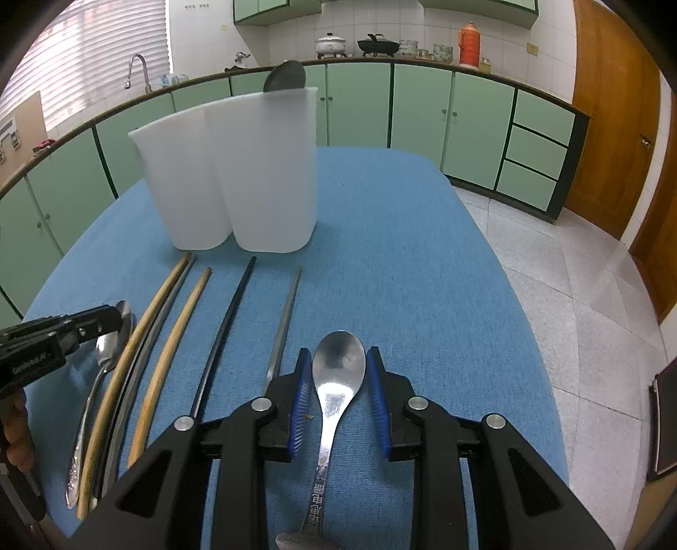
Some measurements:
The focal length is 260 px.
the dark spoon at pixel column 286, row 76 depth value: 10.8 centimetres
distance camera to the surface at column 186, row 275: 19.0 centimetres
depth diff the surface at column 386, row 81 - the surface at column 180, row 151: 105.3 centimetres
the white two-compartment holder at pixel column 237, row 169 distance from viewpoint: 15.2 centimetres
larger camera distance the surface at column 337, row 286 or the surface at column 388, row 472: the surface at column 337, row 286
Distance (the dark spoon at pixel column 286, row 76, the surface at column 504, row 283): 21.1 centimetres
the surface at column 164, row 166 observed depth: 14.8 centimetres
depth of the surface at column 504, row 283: 17.8 centimetres
